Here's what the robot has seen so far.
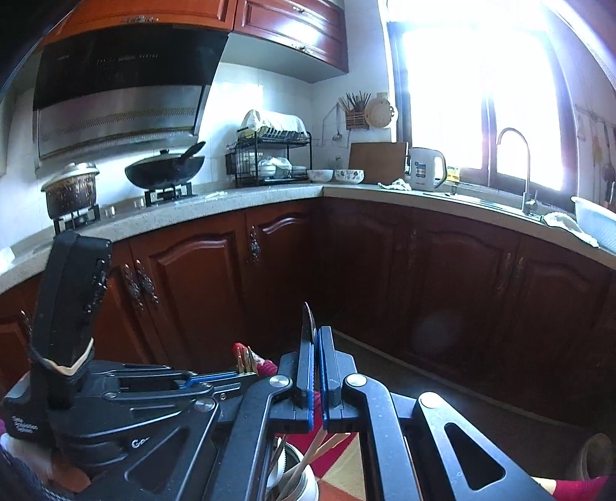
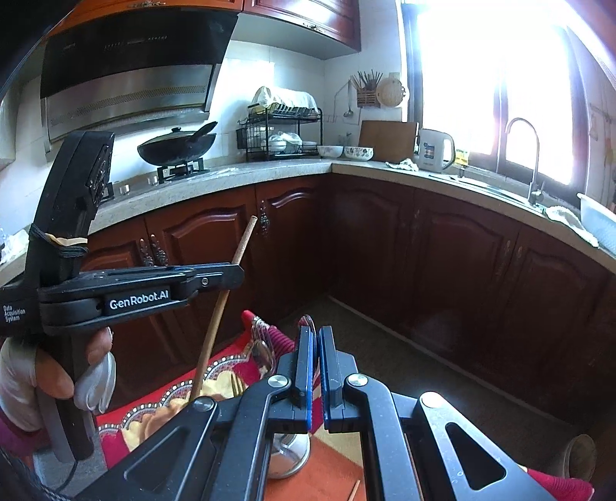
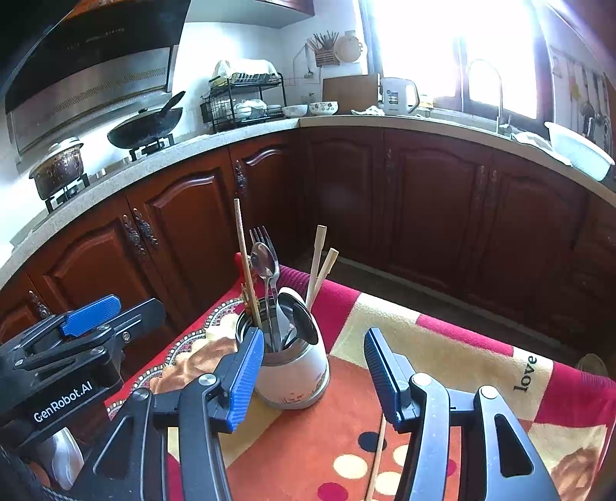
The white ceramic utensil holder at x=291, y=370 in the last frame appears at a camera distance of 22.2cm.
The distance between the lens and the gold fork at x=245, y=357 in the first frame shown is 40.5cm.
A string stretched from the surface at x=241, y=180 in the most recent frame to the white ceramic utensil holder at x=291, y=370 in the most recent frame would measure 78.7cm.
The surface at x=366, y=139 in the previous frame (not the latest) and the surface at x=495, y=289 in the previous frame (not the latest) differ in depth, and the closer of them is the surface at x=495, y=289 in the previous frame (not the latest).
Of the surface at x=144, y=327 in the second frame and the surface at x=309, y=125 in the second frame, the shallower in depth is the surface at x=144, y=327 in the second frame.
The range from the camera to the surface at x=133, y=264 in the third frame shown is 58.8cm.
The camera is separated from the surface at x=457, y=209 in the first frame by 63.5cm.
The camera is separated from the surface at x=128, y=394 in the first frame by 8.2cm.
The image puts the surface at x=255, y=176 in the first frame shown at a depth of 111.7cm.
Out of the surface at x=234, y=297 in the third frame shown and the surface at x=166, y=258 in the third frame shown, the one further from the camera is the surface at x=166, y=258 in the third frame shown.
